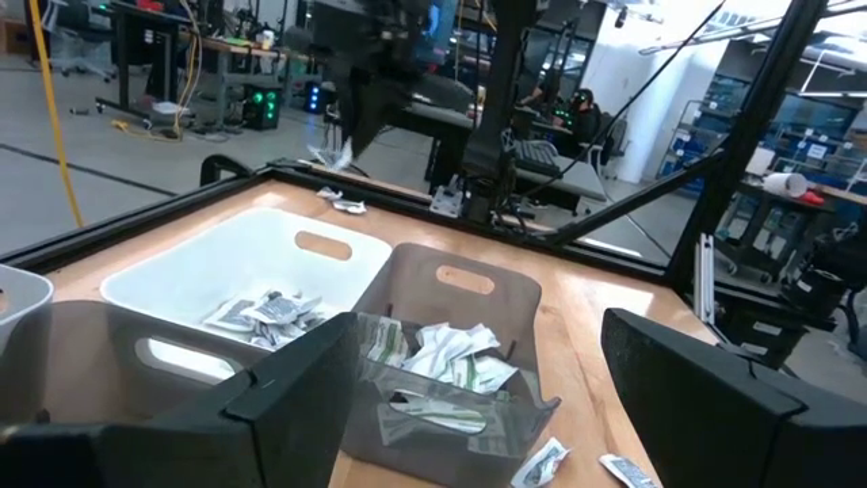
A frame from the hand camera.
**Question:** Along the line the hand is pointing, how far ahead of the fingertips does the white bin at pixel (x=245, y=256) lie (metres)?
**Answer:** 0.280

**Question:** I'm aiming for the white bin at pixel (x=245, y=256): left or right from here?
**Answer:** left

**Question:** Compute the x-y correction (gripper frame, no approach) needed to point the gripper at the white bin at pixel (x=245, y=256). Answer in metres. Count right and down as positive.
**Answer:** [-0.188, 0.090]

